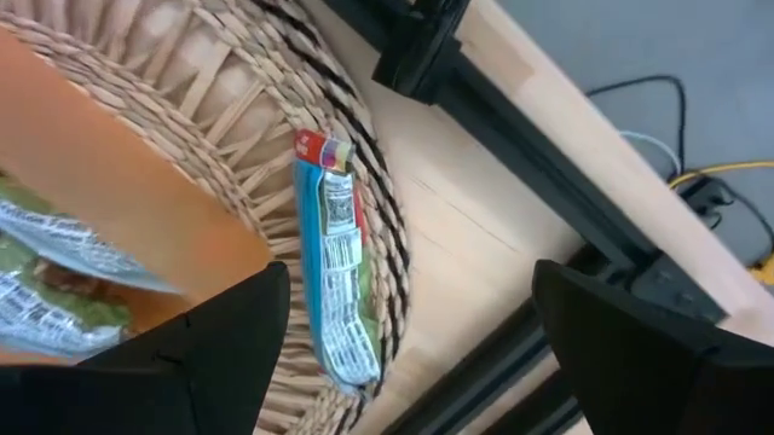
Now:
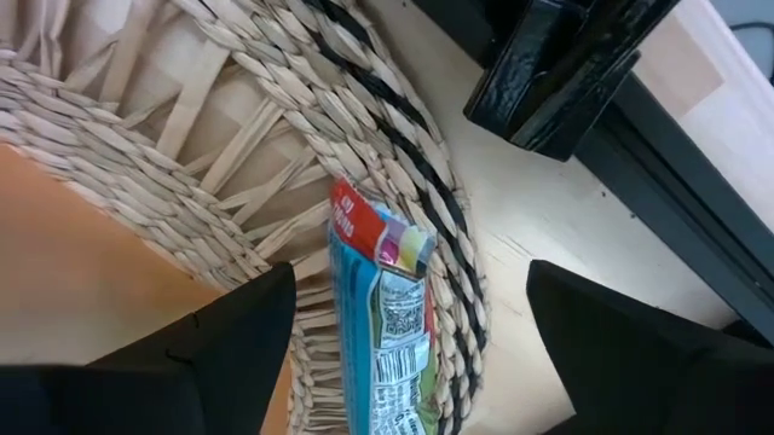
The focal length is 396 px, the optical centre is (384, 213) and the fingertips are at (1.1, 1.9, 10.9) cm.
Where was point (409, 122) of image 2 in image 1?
[344, 92]
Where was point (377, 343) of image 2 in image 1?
[324, 231]
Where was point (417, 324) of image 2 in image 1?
[350, 215]
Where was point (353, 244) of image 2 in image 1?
[307, 158]
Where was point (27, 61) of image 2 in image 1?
[100, 52]
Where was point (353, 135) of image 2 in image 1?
[309, 102]
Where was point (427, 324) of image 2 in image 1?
[357, 219]
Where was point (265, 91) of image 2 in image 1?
[253, 72]
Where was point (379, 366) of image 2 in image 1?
[326, 252]
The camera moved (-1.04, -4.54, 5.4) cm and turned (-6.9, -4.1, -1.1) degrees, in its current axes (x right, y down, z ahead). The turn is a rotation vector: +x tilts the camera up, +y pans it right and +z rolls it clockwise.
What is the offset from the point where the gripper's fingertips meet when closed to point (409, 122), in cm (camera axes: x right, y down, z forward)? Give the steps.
In image 1: (344, 92)
Lens distortion: small
With the camera's turn undone = (344, 92) rotated by (6.9, 4.1, 1.1) degrees = (374, 38)
Disparity in y = 38 - 122 = -84 px
Pixels from centre = 38 - 213 = -175 px
Depth = (focal length * move down - pixels from centre * move ahead) / disparity = (396 * (-4.54) - (-175) * 5.4) / (-84) = (-1797.84 - (-945)) / (-84) = -852.84 / (-84) = 10.2 cm
Right of the camera = (x - centre x) * depth / focal length = (409 - 384) * 10.2 / 396 = 0.6 cm
Down from the camera = (y - centre y) * depth / focal length = (122 - 213) * 10.2 / 396 = -2.3 cm
Offset = (right, down, depth) - fingertips = (0.6, -2.3, 10.2) - (1.1, 1.9, 10.9) = (-0.5, -4.2, -0.7) cm
Between the fingers? no
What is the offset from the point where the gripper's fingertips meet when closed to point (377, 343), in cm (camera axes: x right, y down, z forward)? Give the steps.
In image 1: (324, 231)
Lens distortion: small
With the camera's turn undone = (324, 231) rotated by (6.9, 4.1, 1.1) degrees = (353, 182)
Disparity in y = 182 - 343 = -161 px
Pixels from centre = 182 - 213 = -31 px
Depth = (focal length * move down - pixels from centre * move ahead) / disparity = (396 * (-4.54) - (-31) * 5.4) / (-161) = (-1797.84 - (-167.4)) / (-161) = -1630.44 / (-161) = 10.1 cm
Right of the camera = (x - centre x) * depth / focal length = (377 - 384) * 10.1 / 396 = -0.2 cm
Down from the camera = (y - centre y) * depth / focal length = (343 - 213) * 10.1 / 396 = 3.3 cm
Offset = (right, down, depth) - fingertips = (-0.2, 3.3, 10.1) - (1.1, 1.9, 10.9) = (-1.3, 1.4, -0.8) cm
Between the fingers? maybe
